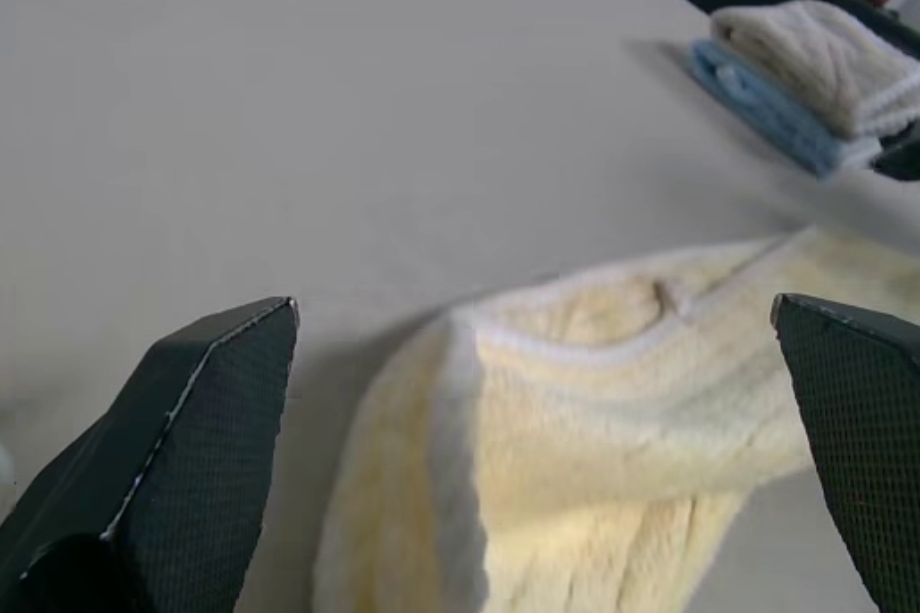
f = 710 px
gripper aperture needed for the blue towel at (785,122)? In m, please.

Around 0.036 m, I'd say.

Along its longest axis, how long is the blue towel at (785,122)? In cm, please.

I'd put the blue towel at (785,122) at 15.4 cm.

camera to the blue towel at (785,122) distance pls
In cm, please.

Depth: 57.3 cm.

